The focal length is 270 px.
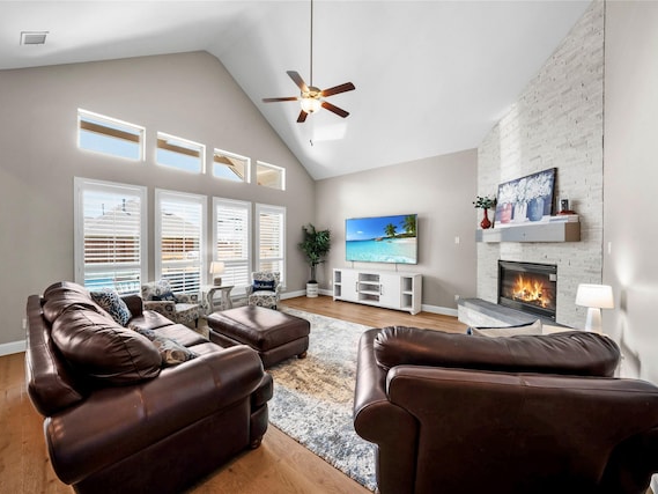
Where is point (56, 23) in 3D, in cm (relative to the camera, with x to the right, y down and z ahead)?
(-269, -219, 260)

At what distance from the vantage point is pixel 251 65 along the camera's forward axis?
15.9 feet

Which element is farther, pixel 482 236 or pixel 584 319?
pixel 482 236

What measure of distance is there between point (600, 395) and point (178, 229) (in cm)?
510

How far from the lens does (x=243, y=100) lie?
5428 mm

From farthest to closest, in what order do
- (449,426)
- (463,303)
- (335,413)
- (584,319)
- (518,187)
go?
(463,303), (518,187), (584,319), (335,413), (449,426)

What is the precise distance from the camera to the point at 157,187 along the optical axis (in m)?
4.31

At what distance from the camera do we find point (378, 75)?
4.18m

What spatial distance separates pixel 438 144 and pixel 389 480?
505cm

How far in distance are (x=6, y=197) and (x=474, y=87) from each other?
241 inches

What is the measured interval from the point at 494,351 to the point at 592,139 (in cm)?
309

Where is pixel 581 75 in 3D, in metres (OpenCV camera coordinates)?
(2.71, -1.84, 2.95)

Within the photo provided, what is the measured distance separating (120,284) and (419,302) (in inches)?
198

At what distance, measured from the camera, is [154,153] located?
4.28 metres

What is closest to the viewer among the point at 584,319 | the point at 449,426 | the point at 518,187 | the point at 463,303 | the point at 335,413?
the point at 449,426

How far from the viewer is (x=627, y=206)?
87.7 inches

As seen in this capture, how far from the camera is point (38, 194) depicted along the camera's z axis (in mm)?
3280

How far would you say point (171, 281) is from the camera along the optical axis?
14.7 feet

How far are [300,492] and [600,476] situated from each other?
134 centimetres

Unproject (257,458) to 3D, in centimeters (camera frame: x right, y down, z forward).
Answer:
(-45, 132, 168)

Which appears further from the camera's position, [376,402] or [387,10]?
[387,10]

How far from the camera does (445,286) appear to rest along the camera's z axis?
16.7ft

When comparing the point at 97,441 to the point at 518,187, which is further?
the point at 518,187
